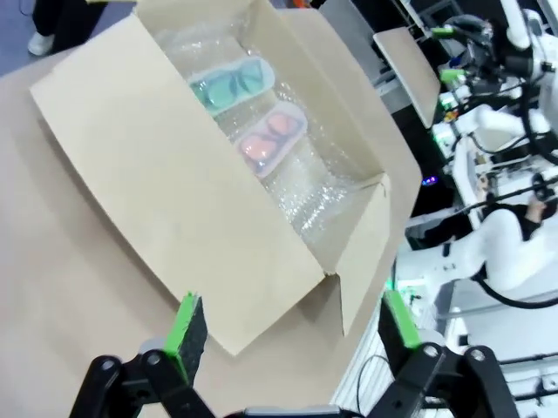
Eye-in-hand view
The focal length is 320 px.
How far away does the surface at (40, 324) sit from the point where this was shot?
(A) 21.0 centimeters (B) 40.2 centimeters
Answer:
(A) 21.0 centimeters
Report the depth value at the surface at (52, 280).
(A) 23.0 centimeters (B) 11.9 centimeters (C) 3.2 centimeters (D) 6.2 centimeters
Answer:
(A) 23.0 centimeters
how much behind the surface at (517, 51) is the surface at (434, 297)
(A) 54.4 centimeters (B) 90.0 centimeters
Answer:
(A) 54.4 centimeters
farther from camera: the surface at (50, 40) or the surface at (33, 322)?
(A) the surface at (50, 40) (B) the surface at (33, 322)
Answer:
(A) the surface at (50, 40)
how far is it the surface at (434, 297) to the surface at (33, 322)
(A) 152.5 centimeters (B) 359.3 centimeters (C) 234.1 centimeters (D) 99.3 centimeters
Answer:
(D) 99.3 centimeters
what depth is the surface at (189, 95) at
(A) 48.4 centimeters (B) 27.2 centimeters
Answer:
(B) 27.2 centimeters
